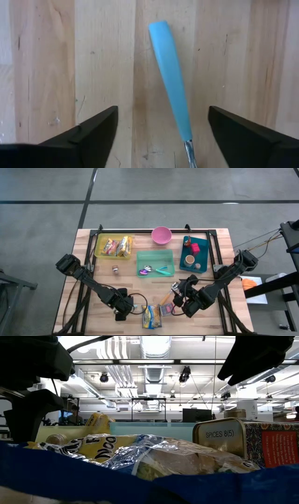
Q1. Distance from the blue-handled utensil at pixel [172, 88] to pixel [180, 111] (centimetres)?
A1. 1.7 cm

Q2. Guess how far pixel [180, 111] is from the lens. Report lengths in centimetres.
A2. 10.5 cm

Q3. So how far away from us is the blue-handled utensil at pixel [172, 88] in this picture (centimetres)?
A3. 10.4 cm

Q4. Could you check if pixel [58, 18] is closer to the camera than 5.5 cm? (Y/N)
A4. N

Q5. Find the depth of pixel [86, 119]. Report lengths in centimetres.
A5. 11.5 cm

